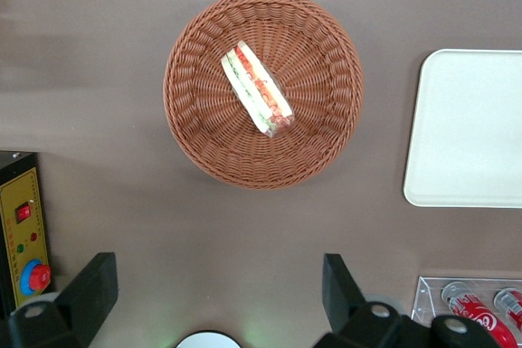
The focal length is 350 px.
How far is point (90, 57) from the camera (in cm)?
55.8
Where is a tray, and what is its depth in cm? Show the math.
Location: (477, 128)
Edge pixels: (469, 207), (472, 50)
Size in pixels = √((472 - 469)² + (207 - 50)²) = 157 px
True size ≈ 27.0 cm
Depth = focal length · true size / size in pixels = 350 · 27.0 / 157 = 60.2 cm
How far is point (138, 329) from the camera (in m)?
0.70
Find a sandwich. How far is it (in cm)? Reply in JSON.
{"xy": [257, 88], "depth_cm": 47.4}
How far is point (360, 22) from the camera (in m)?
0.54
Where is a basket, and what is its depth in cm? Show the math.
Location: (318, 137)
Edge pixels: (163, 89), (362, 89)
Size in pixels = 362 - 163 = 199 px
True size ≈ 29.2 cm
Depth = focal length · true size / size in pixels = 350 · 29.2 / 199 = 51.4 cm
